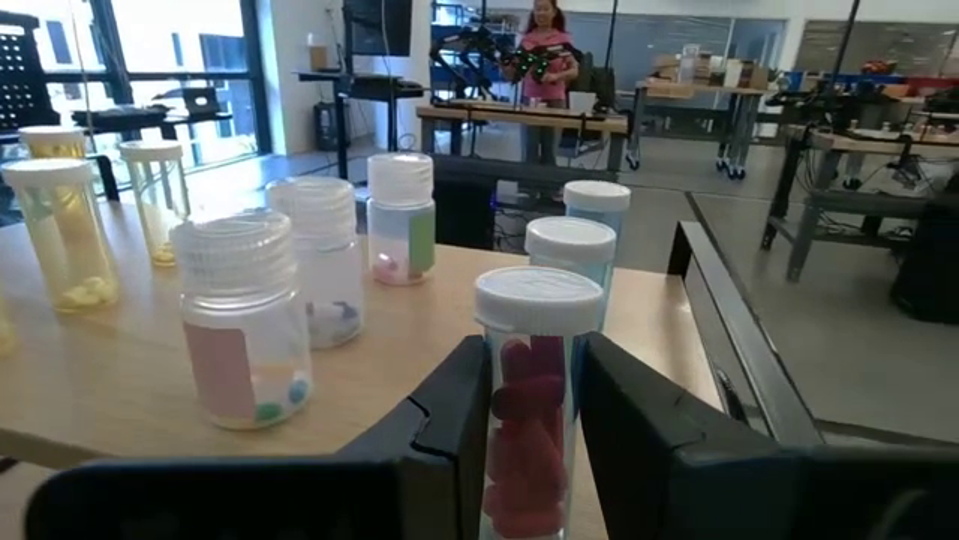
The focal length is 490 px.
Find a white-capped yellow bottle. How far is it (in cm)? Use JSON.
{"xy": [51, 186], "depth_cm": 18.3}
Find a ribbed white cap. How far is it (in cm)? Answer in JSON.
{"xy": [315, 200], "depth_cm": 17.4}
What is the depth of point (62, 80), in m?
3.009
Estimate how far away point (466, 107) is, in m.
2.848
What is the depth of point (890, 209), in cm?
257.0
